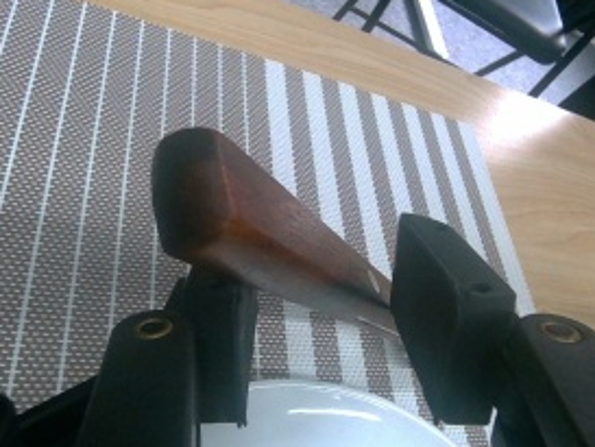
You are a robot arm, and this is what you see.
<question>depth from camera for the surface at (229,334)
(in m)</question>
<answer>0.074 m</answer>
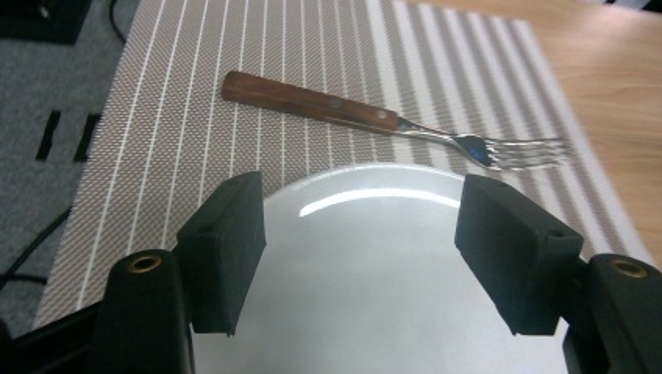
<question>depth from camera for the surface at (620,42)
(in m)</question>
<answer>0.316 m</answer>
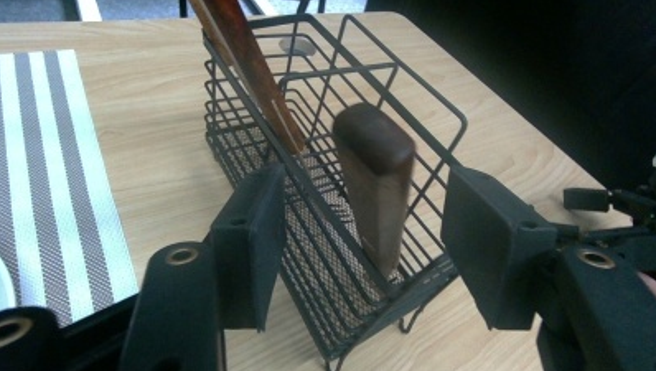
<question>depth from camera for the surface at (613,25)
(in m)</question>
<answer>0.993 m</answer>
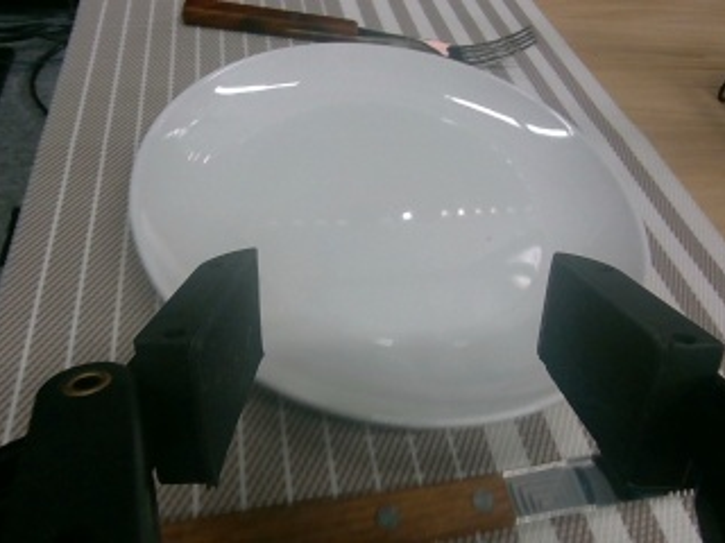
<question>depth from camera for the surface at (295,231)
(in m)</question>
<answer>0.194 m</answer>
